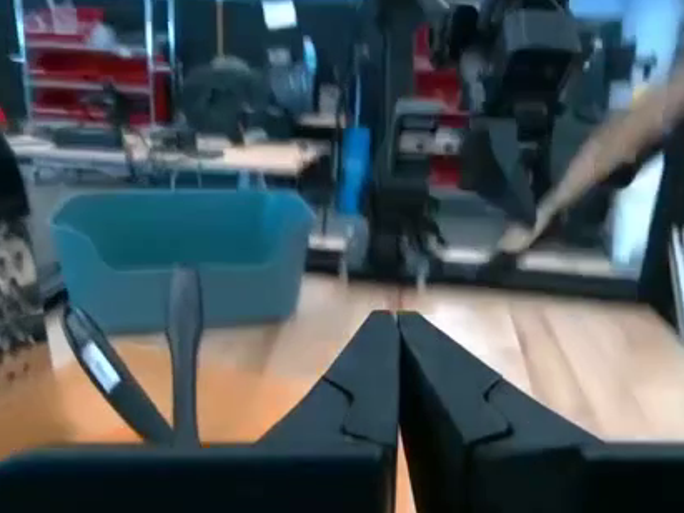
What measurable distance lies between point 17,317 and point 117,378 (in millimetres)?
78

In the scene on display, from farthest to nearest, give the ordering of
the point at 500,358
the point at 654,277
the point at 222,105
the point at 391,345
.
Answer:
the point at 222,105
the point at 654,277
the point at 500,358
the point at 391,345

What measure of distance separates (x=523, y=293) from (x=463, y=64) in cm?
39.1

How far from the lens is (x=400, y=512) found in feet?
1.155

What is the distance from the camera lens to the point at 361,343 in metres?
0.088

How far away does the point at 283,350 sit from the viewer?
0.557 metres

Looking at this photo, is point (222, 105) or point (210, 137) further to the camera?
point (222, 105)

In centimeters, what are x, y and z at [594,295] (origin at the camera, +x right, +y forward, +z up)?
(34.6, 73.2, -5.3)

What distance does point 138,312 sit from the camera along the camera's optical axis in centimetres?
56.0

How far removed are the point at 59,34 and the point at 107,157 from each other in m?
2.908

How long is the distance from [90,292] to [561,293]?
1.928 ft

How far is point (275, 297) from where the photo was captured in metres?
0.599

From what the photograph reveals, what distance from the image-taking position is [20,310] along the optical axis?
14.11 inches

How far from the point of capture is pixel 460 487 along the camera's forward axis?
0.206 ft

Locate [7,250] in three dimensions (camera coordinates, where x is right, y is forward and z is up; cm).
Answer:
(-21.3, 34.3, 0.4)

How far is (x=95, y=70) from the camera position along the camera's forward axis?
14.332ft

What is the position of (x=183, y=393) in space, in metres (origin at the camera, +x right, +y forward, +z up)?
(-0.104, 0.357, -0.090)

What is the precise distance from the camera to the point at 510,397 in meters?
0.068

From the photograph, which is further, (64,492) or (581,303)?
(581,303)

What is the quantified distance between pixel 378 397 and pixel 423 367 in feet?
0.037

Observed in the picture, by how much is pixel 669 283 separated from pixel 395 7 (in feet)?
1.637

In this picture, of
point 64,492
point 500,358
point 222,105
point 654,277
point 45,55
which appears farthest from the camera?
point 45,55

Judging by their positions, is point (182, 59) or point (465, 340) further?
point (182, 59)
